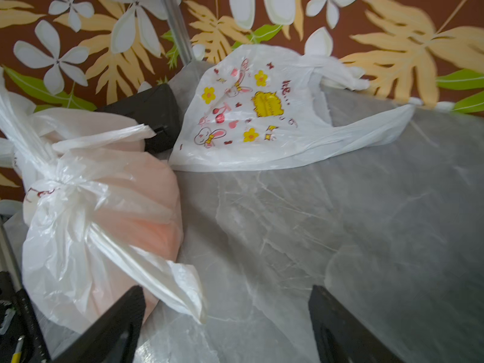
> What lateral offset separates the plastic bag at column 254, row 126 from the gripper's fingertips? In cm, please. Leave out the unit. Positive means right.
6.1
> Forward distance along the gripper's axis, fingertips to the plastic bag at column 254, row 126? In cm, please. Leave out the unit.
40.6
